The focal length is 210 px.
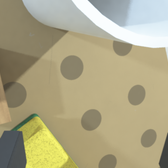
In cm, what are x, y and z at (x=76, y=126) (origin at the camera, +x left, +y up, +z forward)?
(0.7, -3.5, 16.9)

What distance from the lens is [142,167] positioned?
20.7cm

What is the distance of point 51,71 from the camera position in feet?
0.498

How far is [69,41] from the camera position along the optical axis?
0.153 metres

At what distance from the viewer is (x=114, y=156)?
19.0 cm

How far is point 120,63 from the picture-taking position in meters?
0.174

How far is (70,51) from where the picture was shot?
15.5cm

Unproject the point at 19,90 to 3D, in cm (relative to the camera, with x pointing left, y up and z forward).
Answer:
(4.6, -0.4, 14.4)

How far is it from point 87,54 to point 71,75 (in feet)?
0.068

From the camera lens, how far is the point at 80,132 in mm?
172

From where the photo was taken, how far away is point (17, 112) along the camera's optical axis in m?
0.147

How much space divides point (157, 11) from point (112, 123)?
11.4cm

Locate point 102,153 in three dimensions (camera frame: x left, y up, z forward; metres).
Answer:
(-0.016, -0.061, 0.184)

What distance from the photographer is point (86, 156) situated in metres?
0.178
